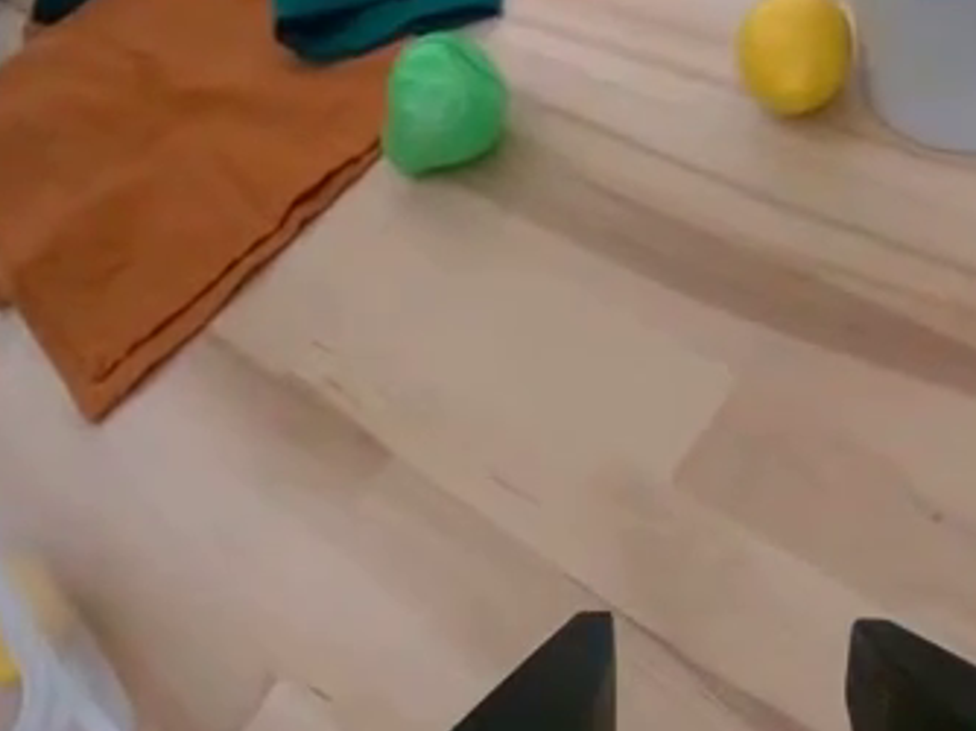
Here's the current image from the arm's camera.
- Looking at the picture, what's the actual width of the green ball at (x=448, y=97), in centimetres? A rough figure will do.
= 5
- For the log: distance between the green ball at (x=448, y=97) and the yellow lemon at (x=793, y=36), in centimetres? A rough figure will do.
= 14
